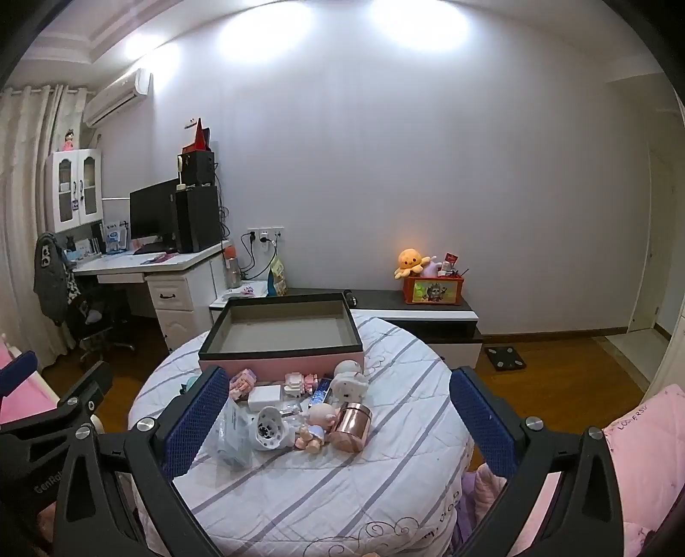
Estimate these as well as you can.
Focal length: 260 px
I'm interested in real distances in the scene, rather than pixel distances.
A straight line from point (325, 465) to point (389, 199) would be 1.43 m long.
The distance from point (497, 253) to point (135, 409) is 1.86 m.
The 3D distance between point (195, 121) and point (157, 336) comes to 1.65 m.
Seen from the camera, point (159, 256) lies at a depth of 1.30 m.
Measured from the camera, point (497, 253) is 1.48 m away.
